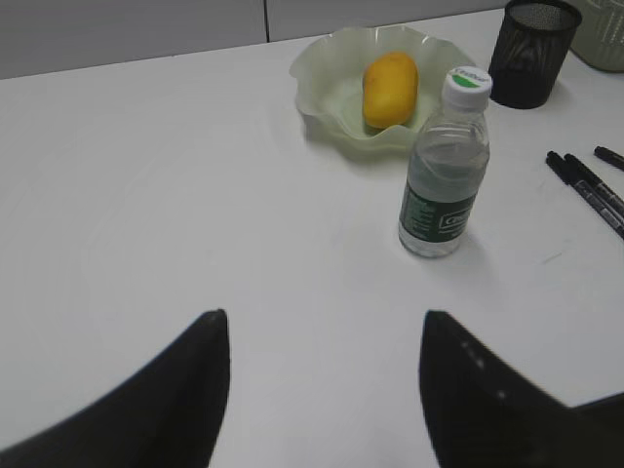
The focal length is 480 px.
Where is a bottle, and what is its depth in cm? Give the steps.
Pixel: (449, 158)
Endpoints: (414, 150), (484, 173)
Size in pixels = sqrt((484 - 414)^2 + (173 - 150)^2) = 74 px
True size ≈ 5.6 cm
Depth = focal length * true size / size in pixels = 480 * 5.6 / 74 = 36.3 cm
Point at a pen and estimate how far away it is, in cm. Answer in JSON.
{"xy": [570, 177], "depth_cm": 49.1}
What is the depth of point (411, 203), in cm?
39.5
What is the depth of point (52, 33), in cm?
61.3
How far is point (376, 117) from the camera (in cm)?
52.4
